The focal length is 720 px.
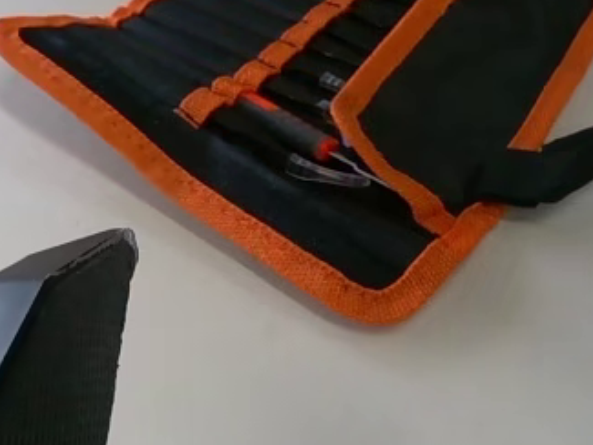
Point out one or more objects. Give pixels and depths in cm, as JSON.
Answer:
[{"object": "tweezers", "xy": [322, 170], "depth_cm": 22.0}]

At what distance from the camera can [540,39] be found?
0.881 feet

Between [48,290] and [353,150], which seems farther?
[353,150]

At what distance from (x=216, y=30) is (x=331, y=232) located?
11.1 cm

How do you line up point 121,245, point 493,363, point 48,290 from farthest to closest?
point 493,363
point 121,245
point 48,290

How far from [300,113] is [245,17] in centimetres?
6.2

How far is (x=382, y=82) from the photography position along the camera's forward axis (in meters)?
0.24

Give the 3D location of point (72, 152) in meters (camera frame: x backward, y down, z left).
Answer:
(-0.253, -0.025, 0.079)

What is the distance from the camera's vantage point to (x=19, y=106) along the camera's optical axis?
10.59 inches

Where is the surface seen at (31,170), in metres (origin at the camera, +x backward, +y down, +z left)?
(-0.247, -0.018, 0.090)

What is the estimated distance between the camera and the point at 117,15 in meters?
0.28

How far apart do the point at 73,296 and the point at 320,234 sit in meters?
0.13

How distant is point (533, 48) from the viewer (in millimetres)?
265

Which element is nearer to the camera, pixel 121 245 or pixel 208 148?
pixel 121 245

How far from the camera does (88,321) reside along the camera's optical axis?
0.09 meters

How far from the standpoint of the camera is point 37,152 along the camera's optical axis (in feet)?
0.83

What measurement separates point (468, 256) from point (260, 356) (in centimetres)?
7.3

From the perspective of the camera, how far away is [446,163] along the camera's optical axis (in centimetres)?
22.6
